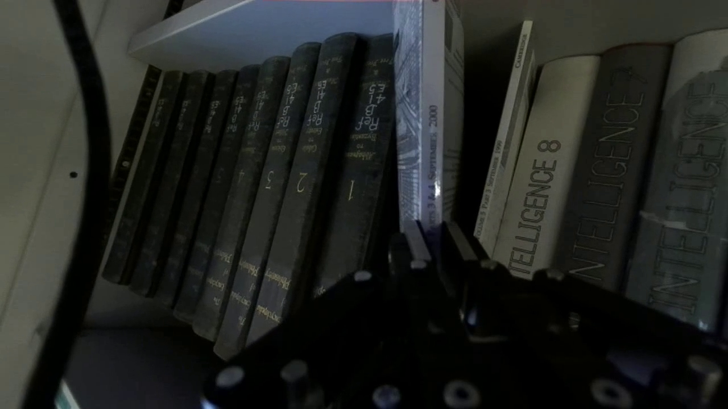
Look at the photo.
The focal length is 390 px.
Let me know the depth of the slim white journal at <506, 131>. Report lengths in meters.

0.233 m

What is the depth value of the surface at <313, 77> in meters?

0.346 m

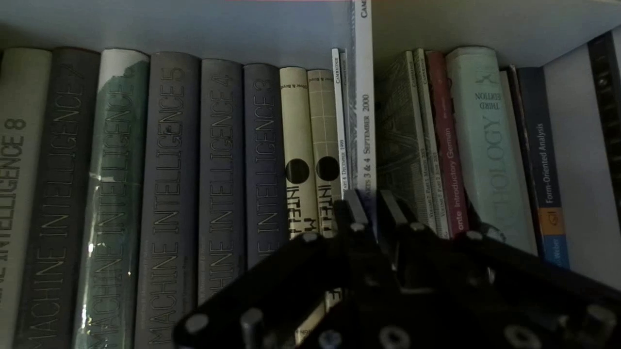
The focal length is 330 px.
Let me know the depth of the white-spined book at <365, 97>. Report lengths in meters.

0.158 m

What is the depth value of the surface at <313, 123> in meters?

0.316 m

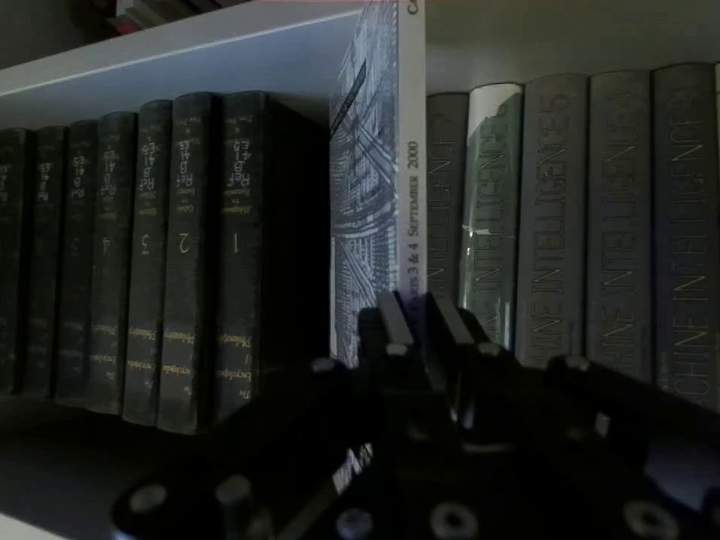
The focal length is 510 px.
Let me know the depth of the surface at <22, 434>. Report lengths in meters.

0.585 m

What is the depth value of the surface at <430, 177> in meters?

0.414 m

